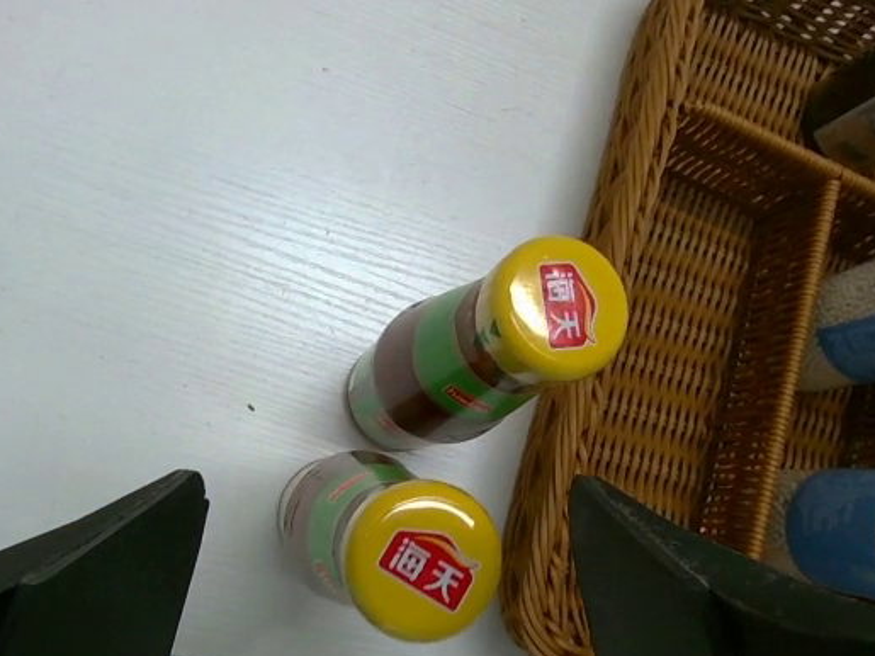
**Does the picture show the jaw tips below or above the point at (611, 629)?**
above

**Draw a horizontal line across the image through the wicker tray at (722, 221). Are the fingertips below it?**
yes

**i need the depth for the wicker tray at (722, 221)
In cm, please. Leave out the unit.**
37.3

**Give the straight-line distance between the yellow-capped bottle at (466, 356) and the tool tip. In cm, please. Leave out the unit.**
4.0

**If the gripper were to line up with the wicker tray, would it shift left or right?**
right

